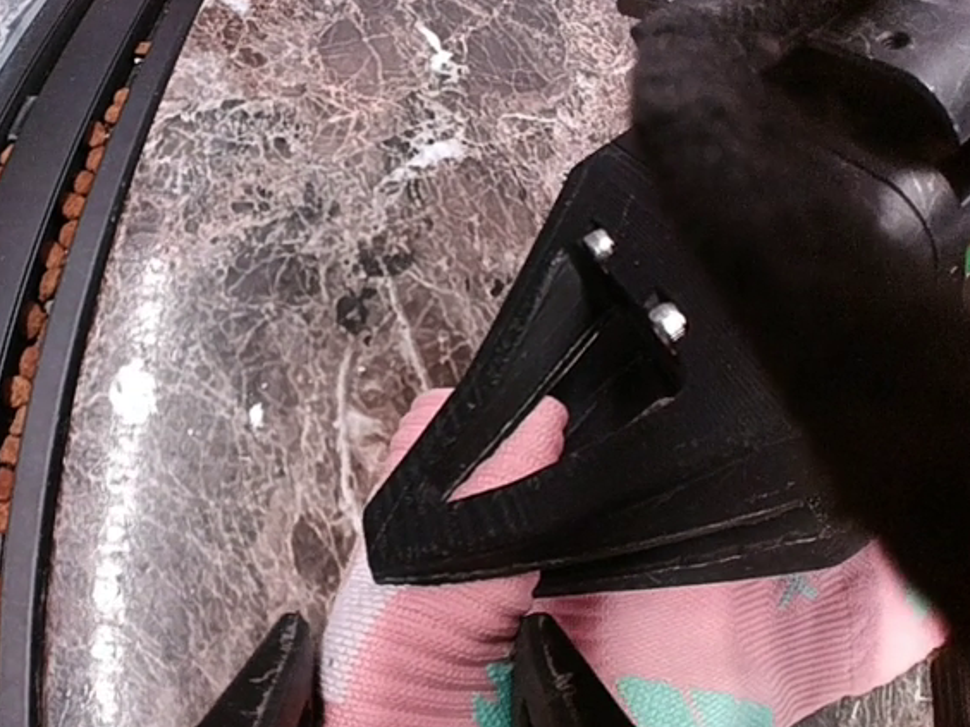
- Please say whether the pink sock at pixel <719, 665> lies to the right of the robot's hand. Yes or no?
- Yes.
